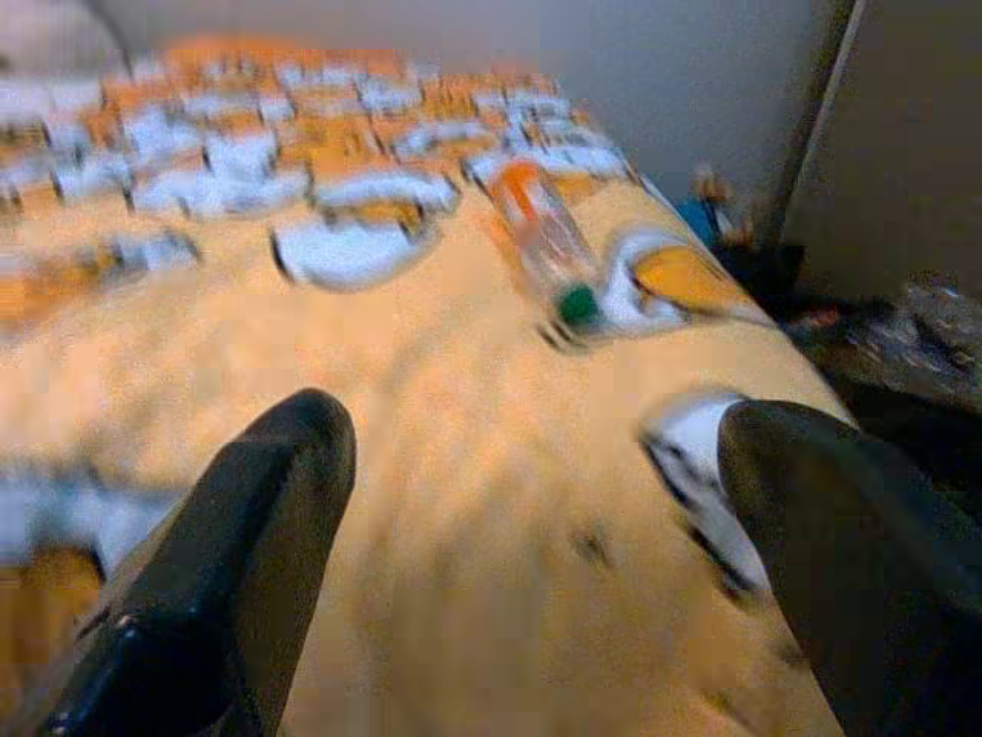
Input: Before I do anything, I need to know how wide the bottle at (x=560, y=267) is.
(A) 0.050 metres (B) 0.149 metres (C) 0.086 metres
Output: (A)
Input: what is distance of the bottle at (x=560, y=267) to the camera
(A) 0.332 metres (B) 0.472 metres
Output: (B)
